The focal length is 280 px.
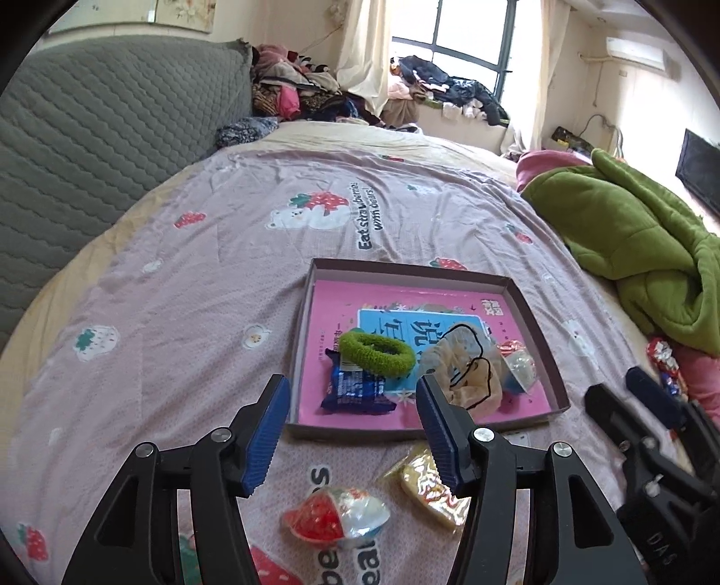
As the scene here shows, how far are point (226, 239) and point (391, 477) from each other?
1.363ft

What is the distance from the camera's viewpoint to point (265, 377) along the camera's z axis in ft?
0.868

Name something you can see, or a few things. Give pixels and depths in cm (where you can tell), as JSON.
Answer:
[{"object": "shallow box", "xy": [311, 288], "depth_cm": 34.8}, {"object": "red jelly cup", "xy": [335, 518], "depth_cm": 14.4}, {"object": "grey headboard", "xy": [90, 135]}, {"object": "blue snack packet", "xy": [356, 391], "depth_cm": 23.9}, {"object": "beige scrunchie", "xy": [468, 373], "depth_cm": 24.2}, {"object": "green hair tie", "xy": [375, 351]}]

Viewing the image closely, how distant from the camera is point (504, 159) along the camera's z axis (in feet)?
4.190

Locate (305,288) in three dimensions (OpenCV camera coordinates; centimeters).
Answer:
(-5.9, -2.4, 32.2)

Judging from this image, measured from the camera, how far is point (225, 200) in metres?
0.509

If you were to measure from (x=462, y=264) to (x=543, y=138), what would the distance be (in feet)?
9.796

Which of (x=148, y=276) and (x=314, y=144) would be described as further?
(x=314, y=144)

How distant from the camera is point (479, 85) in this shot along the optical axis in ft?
6.479

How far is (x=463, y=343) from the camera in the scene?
261 millimetres

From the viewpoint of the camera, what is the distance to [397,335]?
32.2 cm

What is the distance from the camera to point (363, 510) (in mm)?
154

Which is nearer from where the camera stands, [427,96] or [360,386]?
[360,386]

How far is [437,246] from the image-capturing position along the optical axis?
1.537 feet

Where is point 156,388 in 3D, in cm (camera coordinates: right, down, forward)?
(-20.8, 8.3, 22.7)

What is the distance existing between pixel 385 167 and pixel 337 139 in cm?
47.2

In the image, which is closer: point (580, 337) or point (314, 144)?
point (580, 337)

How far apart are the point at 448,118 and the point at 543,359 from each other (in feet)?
9.000
